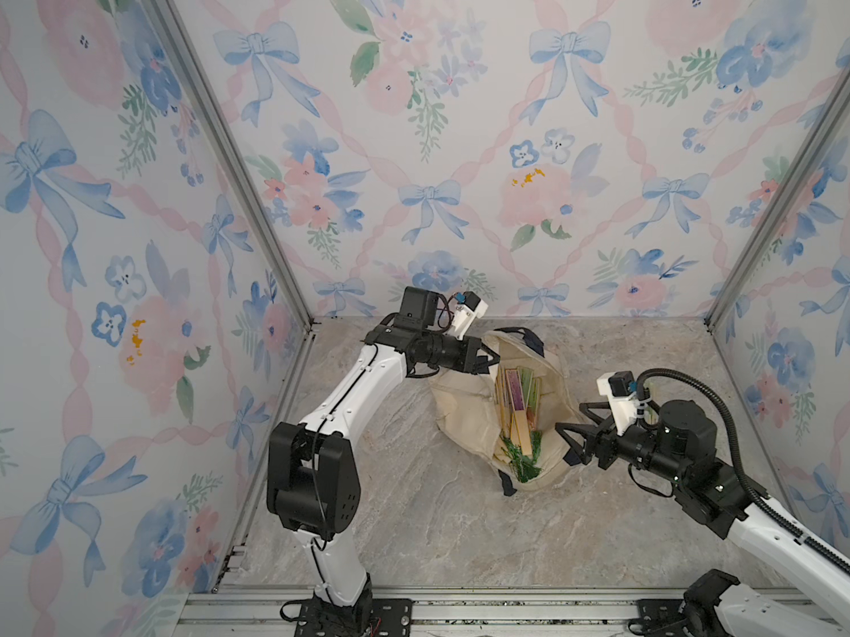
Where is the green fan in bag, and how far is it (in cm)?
(526, 466), 92.2 cm
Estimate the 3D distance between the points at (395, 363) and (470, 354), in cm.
17.5
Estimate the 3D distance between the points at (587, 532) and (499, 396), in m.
0.347
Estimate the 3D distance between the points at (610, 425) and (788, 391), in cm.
59.2
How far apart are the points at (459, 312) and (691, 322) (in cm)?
79.5
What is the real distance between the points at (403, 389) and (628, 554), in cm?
63.1
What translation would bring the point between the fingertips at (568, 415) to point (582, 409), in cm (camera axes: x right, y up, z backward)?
2.9, 0.8, -2.3
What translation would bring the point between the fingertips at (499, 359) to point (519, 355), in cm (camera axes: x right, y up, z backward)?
4.0, 0.8, 0.3
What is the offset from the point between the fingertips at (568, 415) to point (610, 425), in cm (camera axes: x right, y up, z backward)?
4.9, -0.5, 7.9
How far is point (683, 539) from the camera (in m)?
0.854
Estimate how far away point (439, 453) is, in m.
0.974
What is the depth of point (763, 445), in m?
1.038
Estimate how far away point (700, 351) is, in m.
1.171
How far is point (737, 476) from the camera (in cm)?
51.8
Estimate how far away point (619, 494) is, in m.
0.912
